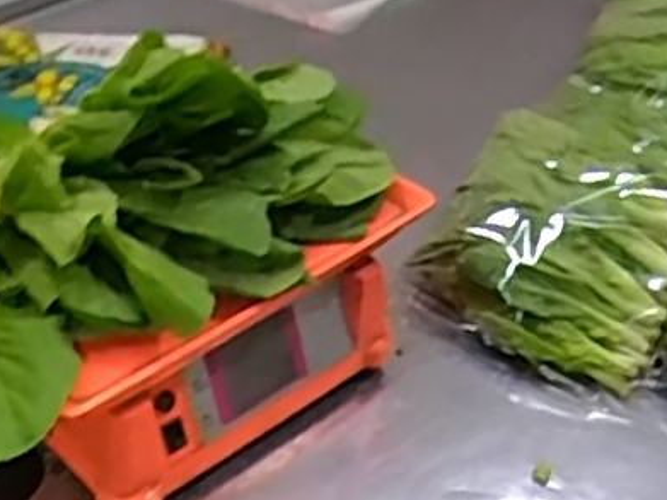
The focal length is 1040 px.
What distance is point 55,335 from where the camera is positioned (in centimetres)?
55.8

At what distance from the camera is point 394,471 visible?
0.667 meters

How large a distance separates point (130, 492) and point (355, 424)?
0.543 feet

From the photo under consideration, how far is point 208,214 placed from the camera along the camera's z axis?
58.8cm

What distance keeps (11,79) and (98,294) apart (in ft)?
1.611

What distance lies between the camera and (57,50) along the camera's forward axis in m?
1.034

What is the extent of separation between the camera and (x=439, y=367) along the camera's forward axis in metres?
0.751

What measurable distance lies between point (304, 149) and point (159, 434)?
219 mm

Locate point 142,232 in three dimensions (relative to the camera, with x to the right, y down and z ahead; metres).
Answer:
(-0.108, -0.010, 0.590)

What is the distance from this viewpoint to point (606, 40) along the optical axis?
94.8 centimetres

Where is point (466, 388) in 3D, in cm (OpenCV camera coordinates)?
(9.5, 9.8, 74.2)

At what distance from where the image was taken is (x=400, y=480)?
2.170 ft

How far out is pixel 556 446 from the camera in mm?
696

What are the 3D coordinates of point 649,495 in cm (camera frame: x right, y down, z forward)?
(20.1, 15.6, 66.4)

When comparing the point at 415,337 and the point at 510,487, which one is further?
the point at 415,337

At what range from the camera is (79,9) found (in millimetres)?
1200

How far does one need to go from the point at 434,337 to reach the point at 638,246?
0.161 metres

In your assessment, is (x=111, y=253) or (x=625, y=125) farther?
(x=625, y=125)

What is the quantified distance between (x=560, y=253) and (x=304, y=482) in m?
0.244

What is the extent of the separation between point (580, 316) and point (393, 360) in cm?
13.5

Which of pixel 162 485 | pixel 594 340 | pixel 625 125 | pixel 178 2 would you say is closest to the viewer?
pixel 162 485

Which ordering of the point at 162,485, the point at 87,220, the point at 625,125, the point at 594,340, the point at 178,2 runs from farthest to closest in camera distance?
the point at 178,2 → the point at 625,125 → the point at 594,340 → the point at 162,485 → the point at 87,220

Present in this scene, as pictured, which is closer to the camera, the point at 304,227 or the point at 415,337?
the point at 304,227
